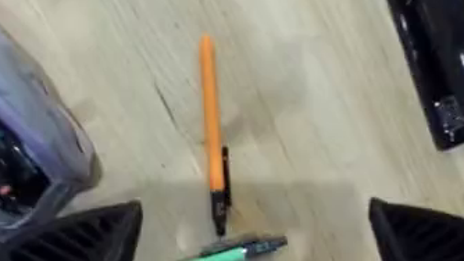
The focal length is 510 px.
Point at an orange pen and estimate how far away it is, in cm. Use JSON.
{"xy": [217, 152], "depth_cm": 36.5}
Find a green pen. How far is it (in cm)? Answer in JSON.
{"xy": [241, 250], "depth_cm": 36.7}
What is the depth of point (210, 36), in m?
0.372
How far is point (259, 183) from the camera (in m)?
0.379
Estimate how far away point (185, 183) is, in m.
0.369
